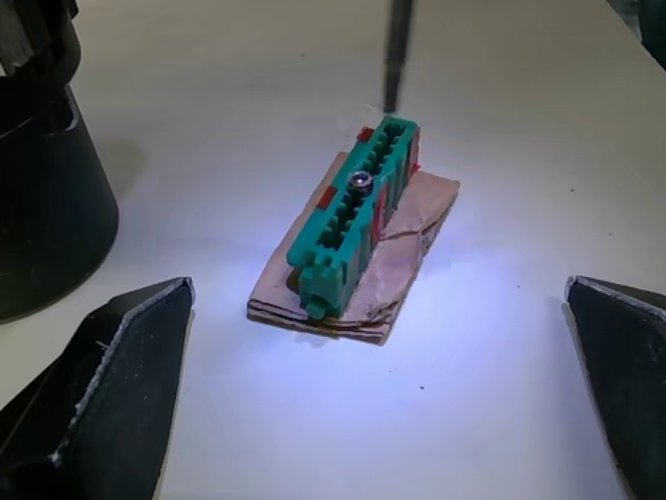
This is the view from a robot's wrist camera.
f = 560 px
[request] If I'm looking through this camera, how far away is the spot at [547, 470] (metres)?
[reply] Maybe 0.087 metres.
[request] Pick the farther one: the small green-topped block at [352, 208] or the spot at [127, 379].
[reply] The small green-topped block at [352, 208] is more distant.
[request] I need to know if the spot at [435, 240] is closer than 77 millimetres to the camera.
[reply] nope
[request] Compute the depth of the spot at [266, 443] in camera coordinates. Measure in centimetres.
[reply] 9.2 centimetres from the camera.
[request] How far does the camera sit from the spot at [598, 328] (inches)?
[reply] About 3.5 inches.
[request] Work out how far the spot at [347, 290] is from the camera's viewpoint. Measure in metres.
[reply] Roughly 0.103 metres.
